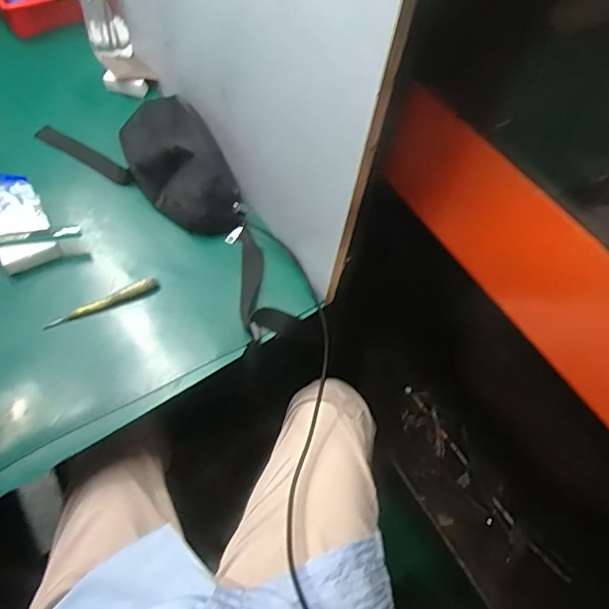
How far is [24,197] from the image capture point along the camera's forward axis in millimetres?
728

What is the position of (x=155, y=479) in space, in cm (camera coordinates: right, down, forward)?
(-19.4, 22.3, 67.5)

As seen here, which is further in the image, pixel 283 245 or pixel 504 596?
pixel 504 596

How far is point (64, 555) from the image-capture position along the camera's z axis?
1.868 ft

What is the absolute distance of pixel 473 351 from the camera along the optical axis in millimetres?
1195

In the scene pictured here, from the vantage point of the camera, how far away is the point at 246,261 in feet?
2.424

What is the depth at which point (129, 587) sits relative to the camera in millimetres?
540

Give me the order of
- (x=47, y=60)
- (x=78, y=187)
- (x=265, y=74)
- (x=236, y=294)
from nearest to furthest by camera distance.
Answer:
1. (x=265, y=74)
2. (x=236, y=294)
3. (x=78, y=187)
4. (x=47, y=60)

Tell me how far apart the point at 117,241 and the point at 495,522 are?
98.3 cm

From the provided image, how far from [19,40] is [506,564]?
1.524m

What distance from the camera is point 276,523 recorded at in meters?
0.612

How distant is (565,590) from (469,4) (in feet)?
3.691

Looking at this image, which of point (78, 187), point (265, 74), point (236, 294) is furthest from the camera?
point (78, 187)

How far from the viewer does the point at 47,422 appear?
0.615 meters

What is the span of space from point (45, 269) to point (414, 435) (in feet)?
2.902

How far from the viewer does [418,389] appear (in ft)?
4.034

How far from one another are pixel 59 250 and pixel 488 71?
598 millimetres

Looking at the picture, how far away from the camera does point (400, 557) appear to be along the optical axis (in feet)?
3.866

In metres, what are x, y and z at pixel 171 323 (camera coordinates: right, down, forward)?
(-0.182, 0.024, 0.688)

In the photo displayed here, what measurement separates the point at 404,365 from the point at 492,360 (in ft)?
0.645

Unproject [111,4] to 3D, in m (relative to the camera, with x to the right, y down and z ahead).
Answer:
(-0.357, -0.556, 0.869)

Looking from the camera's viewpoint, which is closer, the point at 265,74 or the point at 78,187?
the point at 265,74

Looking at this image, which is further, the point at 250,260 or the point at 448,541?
the point at 448,541
